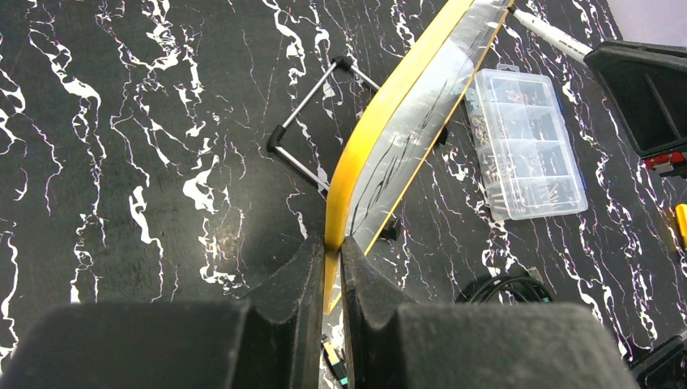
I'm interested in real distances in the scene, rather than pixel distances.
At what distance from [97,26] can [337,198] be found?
36.7cm

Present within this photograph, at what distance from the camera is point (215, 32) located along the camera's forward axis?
37.7cm

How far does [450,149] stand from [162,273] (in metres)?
0.362

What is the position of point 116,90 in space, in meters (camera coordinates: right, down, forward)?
(-0.208, -0.101, 0.326)

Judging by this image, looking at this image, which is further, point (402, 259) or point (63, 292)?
point (402, 259)

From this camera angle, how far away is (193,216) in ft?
1.061

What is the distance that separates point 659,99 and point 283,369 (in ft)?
0.991

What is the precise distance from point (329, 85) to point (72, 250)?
0.301 metres

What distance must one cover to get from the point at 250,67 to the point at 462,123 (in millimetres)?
285

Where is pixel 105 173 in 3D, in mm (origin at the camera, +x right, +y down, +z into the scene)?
(-204, -21, 306)

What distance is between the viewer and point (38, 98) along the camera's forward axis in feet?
0.986

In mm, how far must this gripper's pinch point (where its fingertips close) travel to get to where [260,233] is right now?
207

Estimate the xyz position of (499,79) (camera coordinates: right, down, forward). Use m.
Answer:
(0.221, -0.161, 0.472)

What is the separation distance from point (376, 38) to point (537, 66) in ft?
0.987

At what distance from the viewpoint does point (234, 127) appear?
0.359 m

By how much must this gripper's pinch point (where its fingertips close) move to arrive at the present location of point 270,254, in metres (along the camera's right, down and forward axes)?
(-0.063, 0.037, 0.192)

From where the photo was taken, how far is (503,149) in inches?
17.49

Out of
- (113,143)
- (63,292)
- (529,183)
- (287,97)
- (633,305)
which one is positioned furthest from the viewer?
(633,305)

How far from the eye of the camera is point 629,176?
592mm

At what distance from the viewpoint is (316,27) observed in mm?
428

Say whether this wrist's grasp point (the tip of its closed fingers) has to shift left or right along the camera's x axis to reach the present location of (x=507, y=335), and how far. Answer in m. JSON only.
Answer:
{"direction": "right", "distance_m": 0.018}

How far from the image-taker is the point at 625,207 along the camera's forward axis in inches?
22.27

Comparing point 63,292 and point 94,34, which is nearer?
point 63,292

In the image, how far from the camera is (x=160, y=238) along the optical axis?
309 mm

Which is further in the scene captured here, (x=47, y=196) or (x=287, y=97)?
(x=287, y=97)

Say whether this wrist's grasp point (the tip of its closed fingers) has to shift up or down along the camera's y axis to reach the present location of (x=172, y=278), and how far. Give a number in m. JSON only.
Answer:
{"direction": "down", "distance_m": 0.053}

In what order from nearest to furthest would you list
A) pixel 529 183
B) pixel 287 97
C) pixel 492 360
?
pixel 492 360 → pixel 287 97 → pixel 529 183
